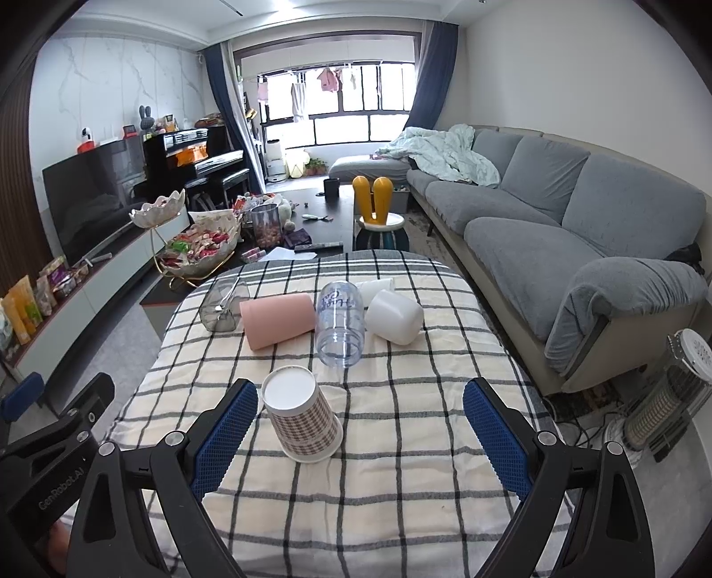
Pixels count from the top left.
- Compute the norm of the vector from the patterned paper cup @ (303, 416) to the point at (285, 229). Report lengths in cm. Reply in plain English.
- Straight line: 89.1 centimeters.
- Quick one: depth of the point at (360, 493), in cm? Reply in plain English.
- It's about 22.6 centimeters away.
- From the camera, how far is the point at (189, 133), in cm? Reply in plain English.
- 200.4 centimeters.
- Please tell me the depth of the checked tabletop @ (401, 445) as seen from the camera. Report lengths in cm. Reply in plain English.
- I'd say 26.9 centimeters.
- How far into the scene is the patterned paper cup @ (303, 416), counting from the camera, in cm? Reply in plain English.
- About 22.0 centimeters from the camera.
- Where along the depth axis is the point at (360, 427), counting from the camera, in cm? Reply in plain English.
- The depth is 29.1 centimeters.
